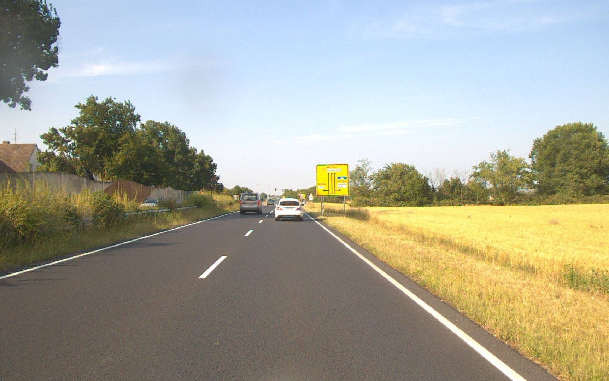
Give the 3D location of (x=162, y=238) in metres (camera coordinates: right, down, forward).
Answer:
(-5.14, 1.68, 20.62)

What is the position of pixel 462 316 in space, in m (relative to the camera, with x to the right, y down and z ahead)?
(2.07, 1.58, 7.51)

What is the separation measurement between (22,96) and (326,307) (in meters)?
36.4

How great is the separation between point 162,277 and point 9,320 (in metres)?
3.85

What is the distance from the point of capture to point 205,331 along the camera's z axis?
21.6 feet

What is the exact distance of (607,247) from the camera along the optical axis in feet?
63.4

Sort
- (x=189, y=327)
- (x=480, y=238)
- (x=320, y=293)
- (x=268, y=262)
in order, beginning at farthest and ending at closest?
(x=480, y=238)
(x=268, y=262)
(x=320, y=293)
(x=189, y=327)

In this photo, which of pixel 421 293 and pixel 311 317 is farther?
pixel 421 293

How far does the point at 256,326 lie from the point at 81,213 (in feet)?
50.7

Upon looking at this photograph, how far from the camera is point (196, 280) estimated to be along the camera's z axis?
10.5 m

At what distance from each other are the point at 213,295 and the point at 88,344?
3.11m

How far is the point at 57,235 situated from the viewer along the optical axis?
53.4 ft

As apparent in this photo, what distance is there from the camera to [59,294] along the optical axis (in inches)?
348

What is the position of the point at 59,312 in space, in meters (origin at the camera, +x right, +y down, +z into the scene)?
(-3.26, 1.55, 7.56)

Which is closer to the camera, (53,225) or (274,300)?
(274,300)

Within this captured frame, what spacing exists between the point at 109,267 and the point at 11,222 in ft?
12.9

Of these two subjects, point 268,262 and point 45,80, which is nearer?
point 268,262

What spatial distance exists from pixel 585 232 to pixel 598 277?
1505 cm

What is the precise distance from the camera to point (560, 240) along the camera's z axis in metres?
23.1

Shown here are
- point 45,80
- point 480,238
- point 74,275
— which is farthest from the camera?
point 45,80

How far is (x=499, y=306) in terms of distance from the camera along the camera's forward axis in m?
7.36

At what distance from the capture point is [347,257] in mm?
14943

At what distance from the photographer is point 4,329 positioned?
6.57 meters
